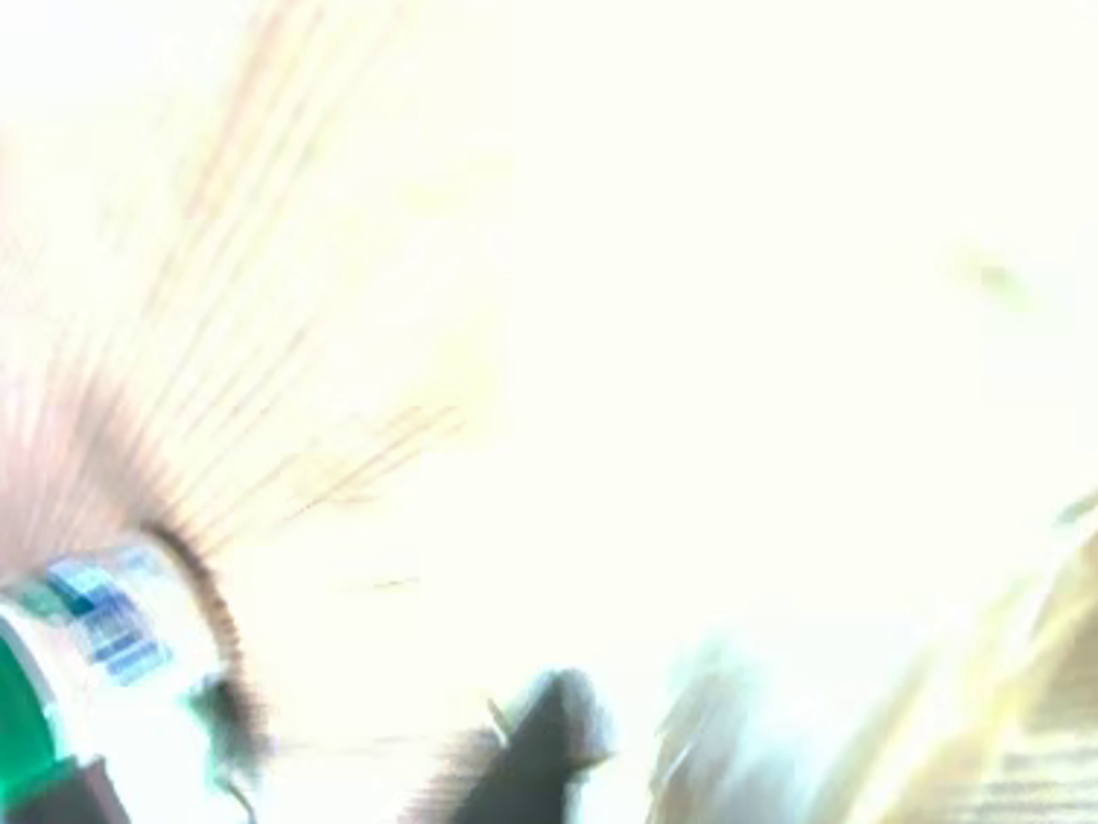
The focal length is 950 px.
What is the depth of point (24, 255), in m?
0.35
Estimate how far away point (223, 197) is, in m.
0.25
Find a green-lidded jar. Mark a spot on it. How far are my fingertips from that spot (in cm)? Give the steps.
Where the fingertips would meet: at (690, 715), depth ≈ 9.5 cm
Green-lidded jar: at (80, 650), depth ≈ 32.0 cm
Ahead = object depth − fingertip depth = 32.0 − 9.5 = 22.5 cm
Right of the fingertips ≈ -20.8 cm
Down from the fingertips ≈ 6.1 cm
Distance = √(ahead² + right² + down²) = √(22.5² + (-20.8)² + 6.1²) = 31.2 cm
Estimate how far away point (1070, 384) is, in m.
0.13
